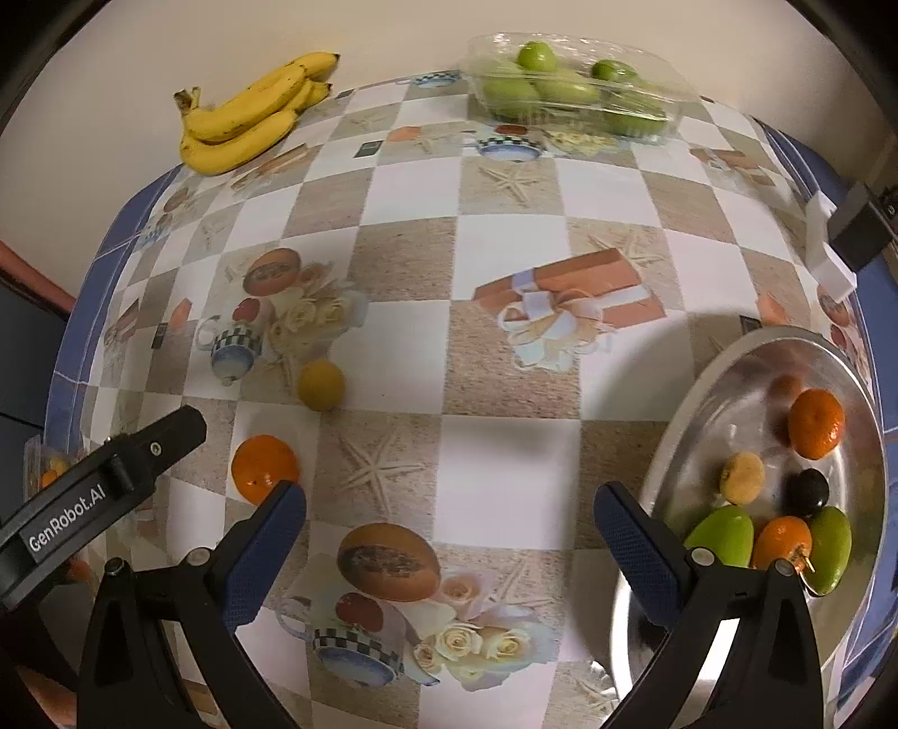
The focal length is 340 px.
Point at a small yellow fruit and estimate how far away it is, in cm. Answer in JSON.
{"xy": [322, 386], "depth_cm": 16.2}
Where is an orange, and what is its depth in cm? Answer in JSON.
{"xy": [263, 461], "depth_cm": 14.7}
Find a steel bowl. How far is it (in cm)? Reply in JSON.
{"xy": [734, 408], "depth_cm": 13.5}
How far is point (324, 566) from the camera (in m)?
0.15
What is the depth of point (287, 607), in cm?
15.0
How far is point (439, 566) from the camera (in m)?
0.15
